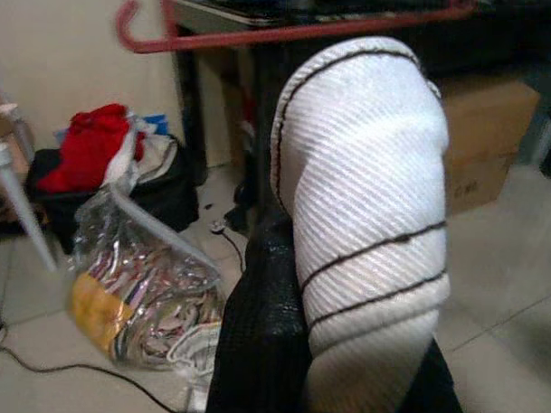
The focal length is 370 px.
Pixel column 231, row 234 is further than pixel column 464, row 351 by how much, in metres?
0.351 meters
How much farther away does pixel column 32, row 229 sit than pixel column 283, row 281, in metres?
0.961 meters
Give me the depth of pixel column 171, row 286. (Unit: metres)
0.881 meters
